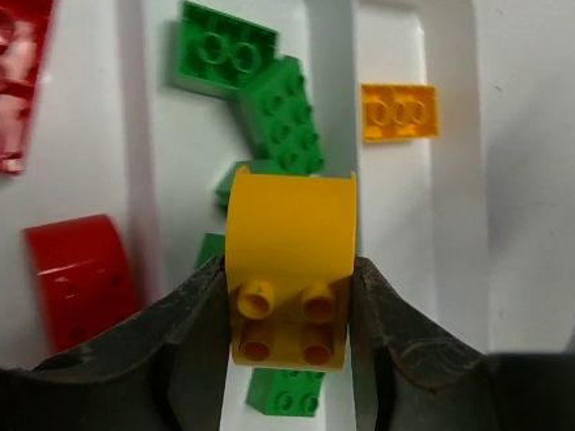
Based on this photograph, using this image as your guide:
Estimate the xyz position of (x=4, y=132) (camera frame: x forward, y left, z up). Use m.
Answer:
(0.177, 0.096, 0.028)

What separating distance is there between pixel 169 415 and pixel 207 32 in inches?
6.92

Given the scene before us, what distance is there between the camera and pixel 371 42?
1.005 feet

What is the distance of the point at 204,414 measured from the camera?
0.109m

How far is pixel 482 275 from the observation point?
1.042 feet

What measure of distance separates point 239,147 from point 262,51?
0.047m

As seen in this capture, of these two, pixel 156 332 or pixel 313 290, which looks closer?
pixel 156 332

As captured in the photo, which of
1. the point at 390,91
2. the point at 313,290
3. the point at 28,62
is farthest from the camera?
the point at 390,91

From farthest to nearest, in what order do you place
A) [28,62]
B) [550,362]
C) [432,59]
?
[432,59]
[28,62]
[550,362]

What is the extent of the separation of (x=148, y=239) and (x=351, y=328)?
10.9cm

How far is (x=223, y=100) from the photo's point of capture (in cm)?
24.6

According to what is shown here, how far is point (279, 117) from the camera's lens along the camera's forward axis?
0.233 meters

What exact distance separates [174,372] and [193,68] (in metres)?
0.163

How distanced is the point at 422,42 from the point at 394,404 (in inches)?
12.06

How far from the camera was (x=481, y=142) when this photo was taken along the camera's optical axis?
0.308 metres

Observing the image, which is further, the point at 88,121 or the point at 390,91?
the point at 390,91

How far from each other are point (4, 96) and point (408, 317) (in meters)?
0.155

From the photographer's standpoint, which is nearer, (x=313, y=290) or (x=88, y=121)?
(x=313, y=290)

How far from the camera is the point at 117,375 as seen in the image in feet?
0.215

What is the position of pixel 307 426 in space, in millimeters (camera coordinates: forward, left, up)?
(284, -11, -117)

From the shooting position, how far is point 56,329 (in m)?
0.190

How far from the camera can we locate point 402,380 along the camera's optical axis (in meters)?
0.062

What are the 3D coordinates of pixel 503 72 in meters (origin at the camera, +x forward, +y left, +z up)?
(0.394, -0.170, 0.112)
